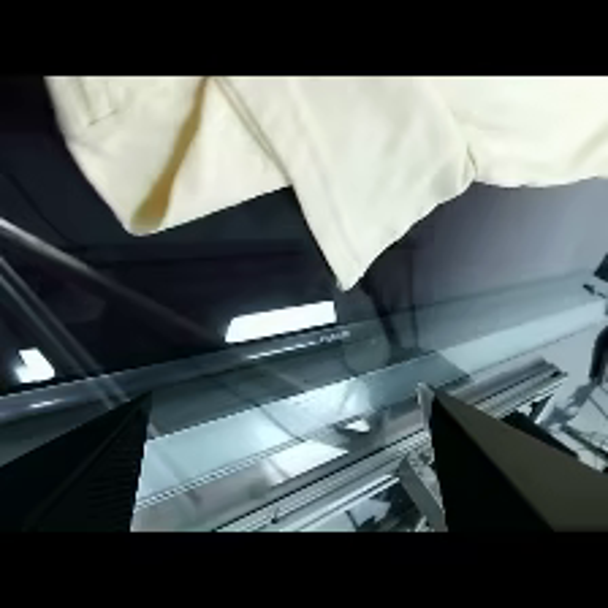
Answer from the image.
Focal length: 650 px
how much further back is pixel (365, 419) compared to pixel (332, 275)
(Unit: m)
approx. 0.11 m

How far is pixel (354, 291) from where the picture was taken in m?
approx. 0.36 m

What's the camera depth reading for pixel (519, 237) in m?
approx. 0.47 m

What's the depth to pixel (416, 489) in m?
approx. 0.51 m

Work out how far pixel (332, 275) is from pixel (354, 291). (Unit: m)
approx. 0.03 m

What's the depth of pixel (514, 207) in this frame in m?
approx. 0.44 m

